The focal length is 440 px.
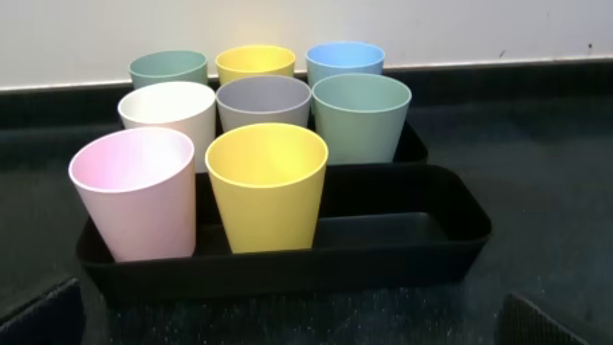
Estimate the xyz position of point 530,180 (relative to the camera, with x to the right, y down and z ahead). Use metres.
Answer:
(0.198, 0.007, 0.404)

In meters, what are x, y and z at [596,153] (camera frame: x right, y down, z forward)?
(0.281, -0.018, 0.448)

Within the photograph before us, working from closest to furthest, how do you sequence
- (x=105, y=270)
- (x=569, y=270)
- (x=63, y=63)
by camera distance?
(x=105, y=270) < (x=569, y=270) < (x=63, y=63)

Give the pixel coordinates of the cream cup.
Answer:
(166,114)

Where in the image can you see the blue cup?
[346,61]

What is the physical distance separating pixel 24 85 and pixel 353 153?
389mm

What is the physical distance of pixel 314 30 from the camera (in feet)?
1.56

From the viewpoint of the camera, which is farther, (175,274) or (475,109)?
(475,109)

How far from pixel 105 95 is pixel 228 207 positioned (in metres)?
0.30

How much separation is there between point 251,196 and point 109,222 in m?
0.09

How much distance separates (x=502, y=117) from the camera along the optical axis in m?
0.51

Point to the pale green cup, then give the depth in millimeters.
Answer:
[361,114], 318 millimeters

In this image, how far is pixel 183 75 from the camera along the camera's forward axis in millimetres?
390

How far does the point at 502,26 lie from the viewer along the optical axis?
1.636 feet

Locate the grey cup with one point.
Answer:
(264, 104)

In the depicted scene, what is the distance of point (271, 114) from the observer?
0.32 metres

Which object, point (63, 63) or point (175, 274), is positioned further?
point (63, 63)

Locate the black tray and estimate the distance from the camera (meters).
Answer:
[385,235], 0.337 meters

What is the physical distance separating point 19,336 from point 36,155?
0.44 m

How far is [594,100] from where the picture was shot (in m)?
0.55

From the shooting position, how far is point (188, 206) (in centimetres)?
27.2

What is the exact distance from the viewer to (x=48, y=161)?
1.396 feet

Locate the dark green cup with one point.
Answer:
(166, 70)
